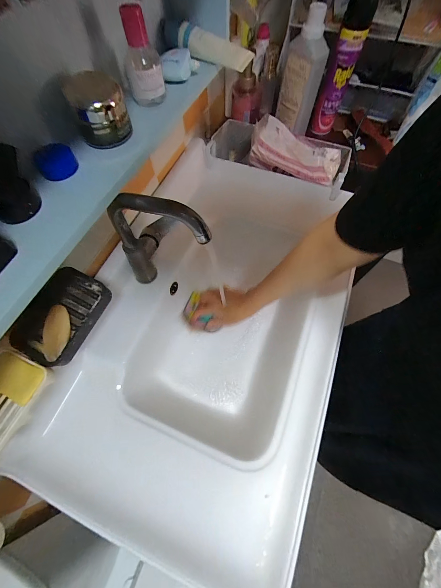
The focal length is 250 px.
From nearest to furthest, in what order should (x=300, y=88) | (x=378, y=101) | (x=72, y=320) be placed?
(x=72, y=320), (x=300, y=88), (x=378, y=101)

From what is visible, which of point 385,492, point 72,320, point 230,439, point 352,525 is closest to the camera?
point 72,320

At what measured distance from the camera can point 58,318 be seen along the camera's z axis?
0.38 meters

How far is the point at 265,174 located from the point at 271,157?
47 mm

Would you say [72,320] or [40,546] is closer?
[72,320]

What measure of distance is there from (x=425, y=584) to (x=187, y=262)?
700mm

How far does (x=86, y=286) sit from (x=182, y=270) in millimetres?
298

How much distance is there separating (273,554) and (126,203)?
537 millimetres

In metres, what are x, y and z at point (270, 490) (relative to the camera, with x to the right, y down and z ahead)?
(0.080, 0.316, 0.403)

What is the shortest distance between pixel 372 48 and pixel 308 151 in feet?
1.46

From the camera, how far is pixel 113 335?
1.762ft

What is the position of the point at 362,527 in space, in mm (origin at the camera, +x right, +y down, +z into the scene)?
(564, 927, 1001)

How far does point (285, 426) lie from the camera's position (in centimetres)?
44.5

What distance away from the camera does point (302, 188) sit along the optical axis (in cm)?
68.1

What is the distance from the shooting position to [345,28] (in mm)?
554

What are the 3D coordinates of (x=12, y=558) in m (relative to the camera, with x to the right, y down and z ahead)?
(-0.387, 0.492, 0.463)

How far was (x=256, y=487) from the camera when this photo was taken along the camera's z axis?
1.339 ft

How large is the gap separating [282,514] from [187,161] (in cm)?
77.0

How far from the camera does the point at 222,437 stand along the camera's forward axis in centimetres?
46.9

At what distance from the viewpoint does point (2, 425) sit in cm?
33.4

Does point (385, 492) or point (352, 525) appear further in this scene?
point (352, 525)

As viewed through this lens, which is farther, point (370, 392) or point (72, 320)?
point (370, 392)

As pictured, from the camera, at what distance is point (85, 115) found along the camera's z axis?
28.9 centimetres
